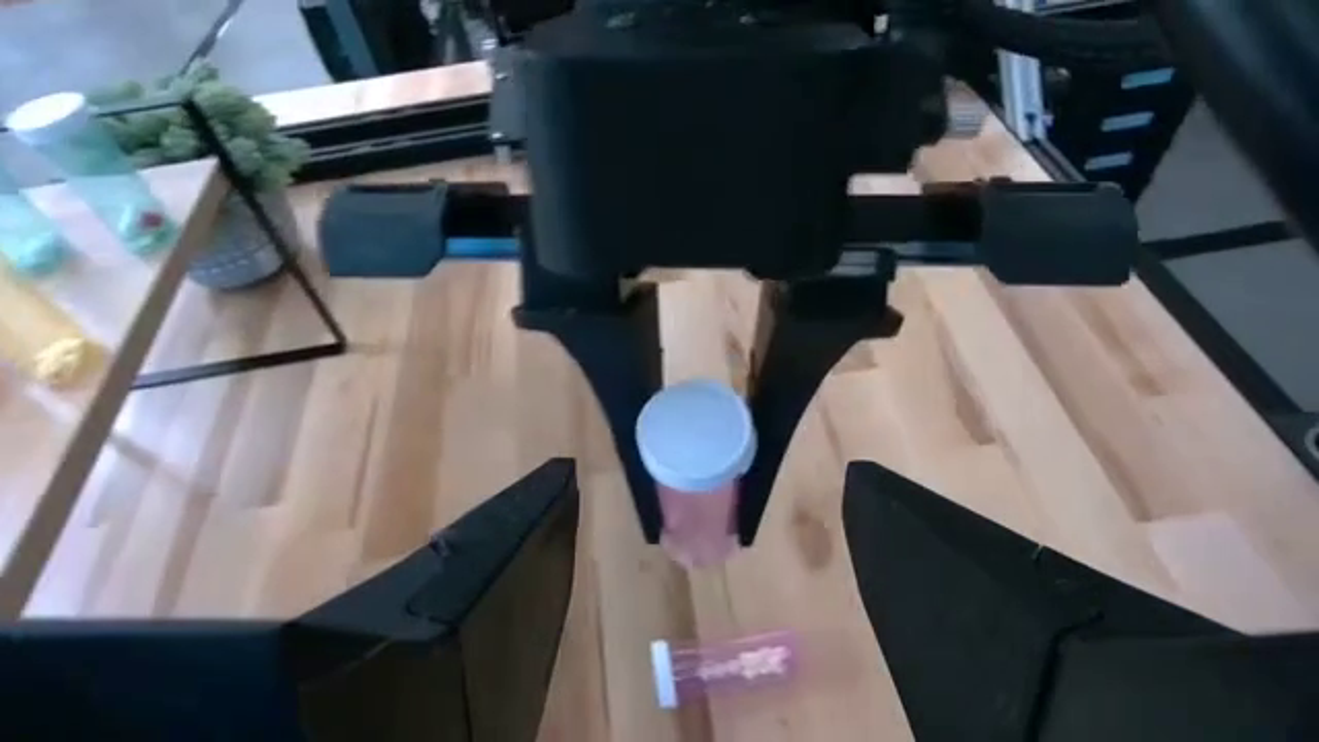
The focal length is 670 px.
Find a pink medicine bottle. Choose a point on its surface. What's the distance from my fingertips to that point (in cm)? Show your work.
Where the fingertips would meet: at (725, 492), depth ≈ 11.0 cm
Pink medicine bottle: at (693, 423), depth ≈ 14.9 cm
Ahead = object depth − fingertip depth = 14.9 − 11.0 = 3.9 cm
Right of the fingertips ≈ -0.4 cm
Down from the fingertips ≈ -0.9 cm
Total distance = √(ahead² + right² + down²) = √(3.9² + (-0.4)² + (-0.9)²) = 4.0 cm
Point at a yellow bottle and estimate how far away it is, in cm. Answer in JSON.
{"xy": [48, 347], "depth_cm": 24.4}
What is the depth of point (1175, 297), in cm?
41.3
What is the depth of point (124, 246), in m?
0.296
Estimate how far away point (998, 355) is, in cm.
39.7
